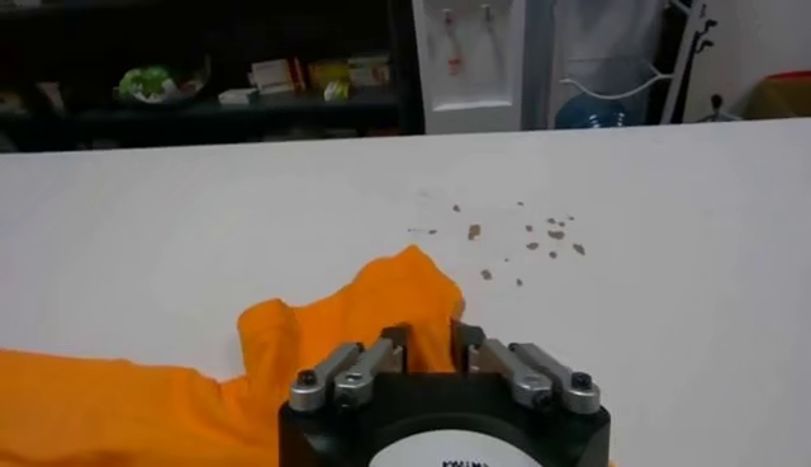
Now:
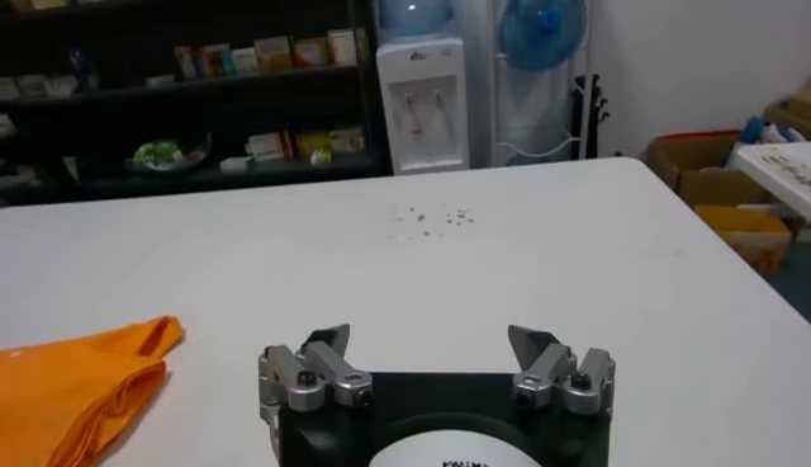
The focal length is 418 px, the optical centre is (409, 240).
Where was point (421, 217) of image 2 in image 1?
[471, 242]
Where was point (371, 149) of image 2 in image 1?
[398, 82]
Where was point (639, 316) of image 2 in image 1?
out of view
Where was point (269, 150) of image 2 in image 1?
[276, 81]
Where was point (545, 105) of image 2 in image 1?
[624, 30]
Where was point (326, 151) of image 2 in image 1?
[343, 84]
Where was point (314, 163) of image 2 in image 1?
[329, 98]
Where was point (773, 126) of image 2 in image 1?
out of view
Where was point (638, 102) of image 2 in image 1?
[752, 26]
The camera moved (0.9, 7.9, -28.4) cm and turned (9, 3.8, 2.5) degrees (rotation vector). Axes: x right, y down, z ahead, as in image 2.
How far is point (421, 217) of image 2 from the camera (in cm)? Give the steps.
Same point in image 1: (471, 242)
Lens distortion: small
Corrected for the turn = (471, 242) rotated by (-9, -3.8, -2.5) degrees = (445, 306)
Shift in y = 306 - 217 = 89 px
Pixels from centre = 306 - 240 = 66 px
Depth = (focal length * move down - pixels from centre * move ahead) / shift = (418 * 7.9 - 66 * (-28.4)) / 89 = (3302.2 - (-1874.4)) / 89 = 5176.6 / 89 = 58.2 cm
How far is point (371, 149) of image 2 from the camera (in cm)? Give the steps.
Same point in image 1: (398, 82)
Lens distortion: small
Corrected for the turn = (398, 82) rotated by (-9, -3.8, -2.5) degrees = (366, 154)
Shift in x = 366 - 371 = -5 px, too small to triangulate
Depth by eye ~ 176.7 cm
